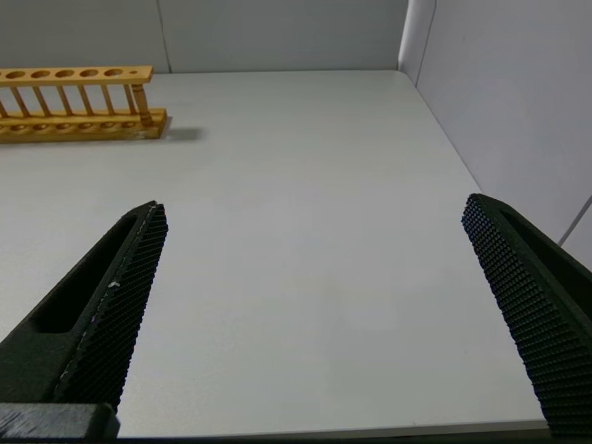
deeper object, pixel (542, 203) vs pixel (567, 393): Pixel (542, 203)
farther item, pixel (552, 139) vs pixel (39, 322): Pixel (552, 139)
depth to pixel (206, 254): 37 centimetres
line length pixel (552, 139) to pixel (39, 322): 43 centimetres
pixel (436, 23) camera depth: 62 centimetres
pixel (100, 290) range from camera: 8 centimetres
